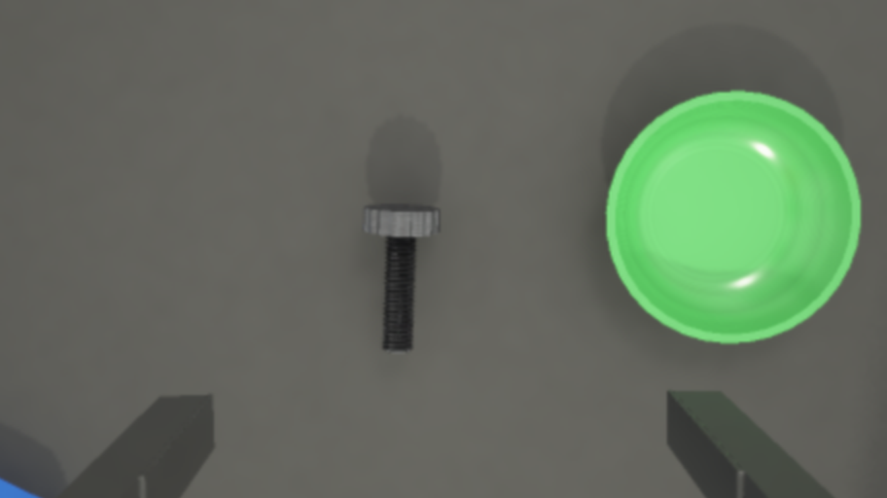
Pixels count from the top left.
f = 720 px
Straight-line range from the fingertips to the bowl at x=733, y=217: seventeen centimetres.
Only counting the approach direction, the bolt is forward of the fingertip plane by ten centimetres.
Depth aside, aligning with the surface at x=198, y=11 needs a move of nine centimetres left and eleven centimetres up.
